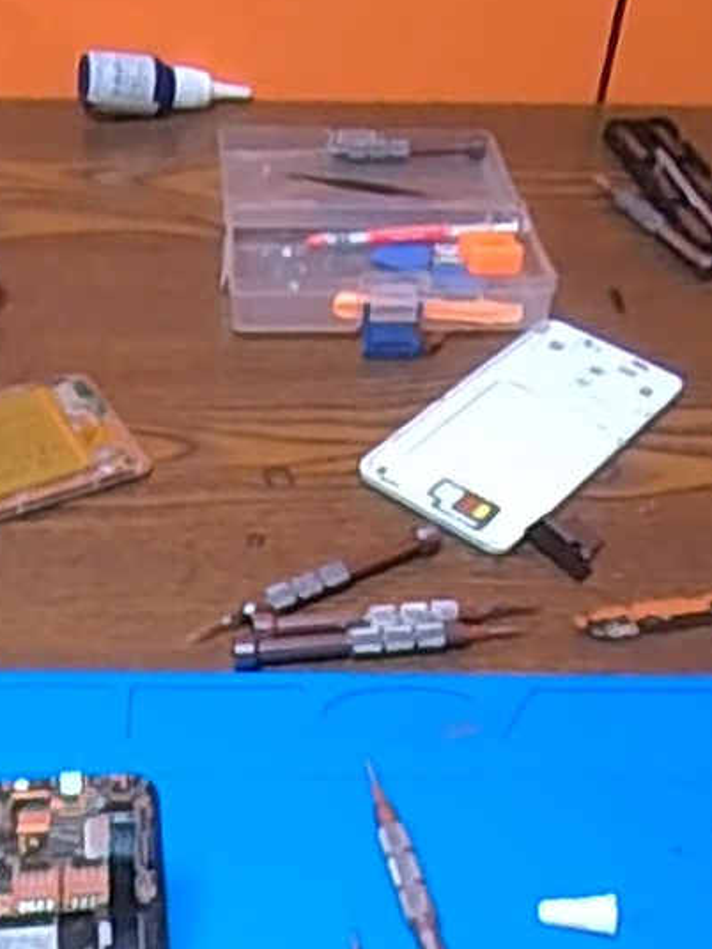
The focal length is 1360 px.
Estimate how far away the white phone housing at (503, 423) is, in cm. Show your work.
Opposite edges: (359, 475), (683, 382)
True span ≈ 14.1 cm
Span in pixels = sqrt((683 - 359)^2 + (475 - 382)^2) = 337 px
Distance = focal length * true span / span in pixels = 1360 * 14.1 / 337 = 56.9 cm
